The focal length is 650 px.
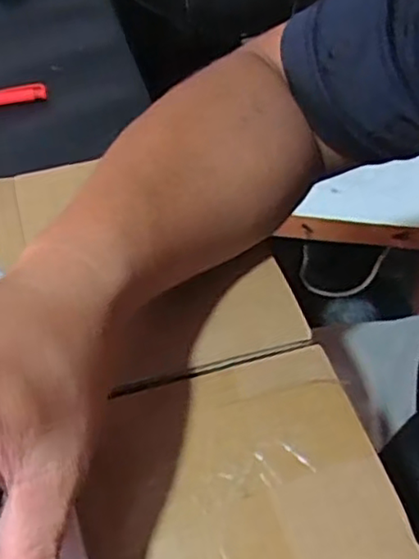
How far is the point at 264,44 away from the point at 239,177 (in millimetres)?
109

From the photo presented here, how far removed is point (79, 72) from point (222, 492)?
1.038ft

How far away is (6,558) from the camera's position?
21.1cm

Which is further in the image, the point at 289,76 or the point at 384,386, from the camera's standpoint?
the point at 384,386

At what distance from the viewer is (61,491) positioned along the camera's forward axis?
22.0 centimetres

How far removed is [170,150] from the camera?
0.319 metres

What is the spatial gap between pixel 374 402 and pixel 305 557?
0.285 m

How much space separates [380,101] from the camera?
34.4 cm

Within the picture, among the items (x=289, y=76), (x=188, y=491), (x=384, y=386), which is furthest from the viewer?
(x=384, y=386)

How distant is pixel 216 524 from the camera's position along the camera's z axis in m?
0.292

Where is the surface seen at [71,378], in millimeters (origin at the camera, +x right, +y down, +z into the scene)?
(-47, 33, 222)

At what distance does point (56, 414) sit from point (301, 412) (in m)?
0.144

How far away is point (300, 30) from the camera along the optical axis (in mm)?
369

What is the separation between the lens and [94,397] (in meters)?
0.231

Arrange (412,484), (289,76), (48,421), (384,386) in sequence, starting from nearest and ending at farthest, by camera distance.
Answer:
(48,421) → (289,76) → (412,484) → (384,386)

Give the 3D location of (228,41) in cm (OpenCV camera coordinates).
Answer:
(2.8, -35.2, 93.6)

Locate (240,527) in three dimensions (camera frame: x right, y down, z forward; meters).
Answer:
(0.013, 0.105, 0.292)

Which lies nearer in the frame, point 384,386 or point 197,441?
point 197,441

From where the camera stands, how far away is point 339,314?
125.5 centimetres

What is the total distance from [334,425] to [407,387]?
0.241m

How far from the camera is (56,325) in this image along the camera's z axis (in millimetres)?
224

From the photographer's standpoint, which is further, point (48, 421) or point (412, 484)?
point (412, 484)

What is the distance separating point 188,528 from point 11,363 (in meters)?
0.127
